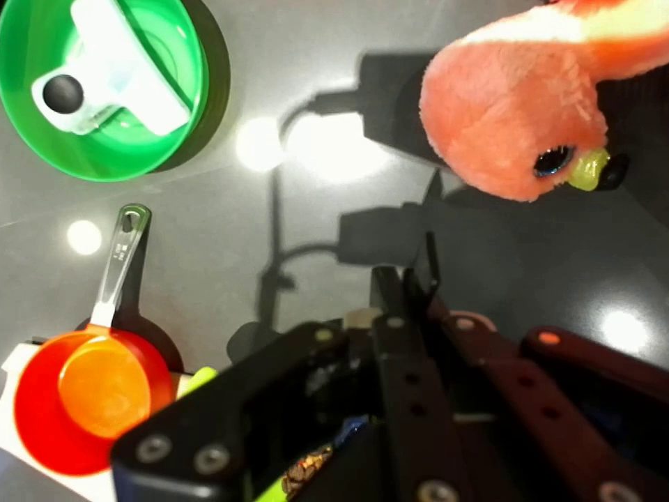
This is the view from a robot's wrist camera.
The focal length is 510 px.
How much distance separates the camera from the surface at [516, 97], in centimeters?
About 22.9 cm from the camera.
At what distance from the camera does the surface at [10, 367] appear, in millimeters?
It's 365 mm away.
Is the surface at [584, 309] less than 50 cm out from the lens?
yes
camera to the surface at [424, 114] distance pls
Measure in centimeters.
Close to 26.5 cm.
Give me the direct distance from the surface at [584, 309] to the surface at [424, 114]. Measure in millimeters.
Close to 160 mm.
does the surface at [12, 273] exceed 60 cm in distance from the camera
no
